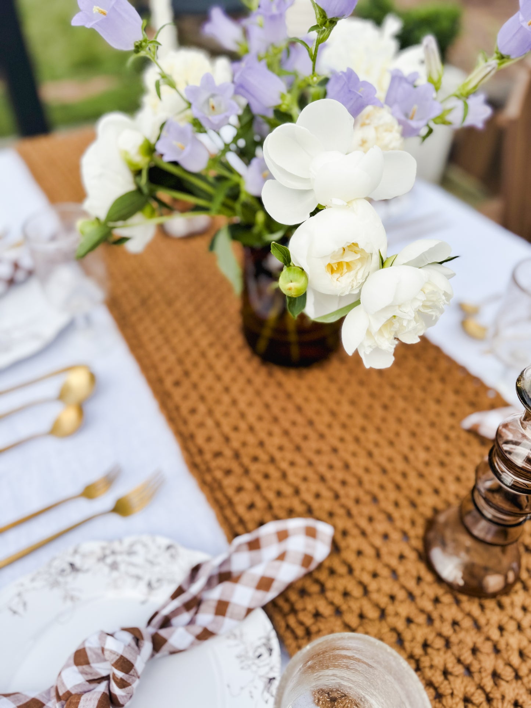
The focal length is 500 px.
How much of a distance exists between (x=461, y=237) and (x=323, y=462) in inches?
19.9

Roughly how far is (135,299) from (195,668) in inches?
19.7

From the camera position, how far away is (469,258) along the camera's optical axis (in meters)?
0.81

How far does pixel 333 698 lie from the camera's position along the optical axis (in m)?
0.38

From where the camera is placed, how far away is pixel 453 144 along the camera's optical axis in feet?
6.92

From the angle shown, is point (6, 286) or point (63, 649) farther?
point (6, 286)

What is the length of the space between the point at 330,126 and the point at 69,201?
0.71 m

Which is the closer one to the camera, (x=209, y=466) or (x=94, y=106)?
(x=209, y=466)

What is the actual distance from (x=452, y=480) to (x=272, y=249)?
1.19 feet

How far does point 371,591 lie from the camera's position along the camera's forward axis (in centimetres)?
46

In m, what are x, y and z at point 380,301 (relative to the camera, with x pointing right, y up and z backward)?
(0.07, 0.03, -0.30)

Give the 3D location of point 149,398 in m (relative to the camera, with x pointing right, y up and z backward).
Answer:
(-0.15, -0.06, -0.64)

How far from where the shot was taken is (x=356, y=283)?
0.32m

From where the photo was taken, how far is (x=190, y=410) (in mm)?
613

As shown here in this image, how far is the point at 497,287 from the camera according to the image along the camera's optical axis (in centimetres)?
77

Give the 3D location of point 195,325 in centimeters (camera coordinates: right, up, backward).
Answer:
(-10, 4, -71)

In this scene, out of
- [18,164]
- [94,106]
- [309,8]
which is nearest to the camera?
[309,8]

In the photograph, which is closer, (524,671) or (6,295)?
(524,671)

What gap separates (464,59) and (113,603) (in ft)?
9.91

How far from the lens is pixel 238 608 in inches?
16.6

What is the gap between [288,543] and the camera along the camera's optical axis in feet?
1.51

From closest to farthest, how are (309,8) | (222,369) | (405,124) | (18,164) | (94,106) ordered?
1. (405,124)
2. (309,8)
3. (222,369)
4. (18,164)
5. (94,106)

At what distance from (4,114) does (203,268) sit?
218cm
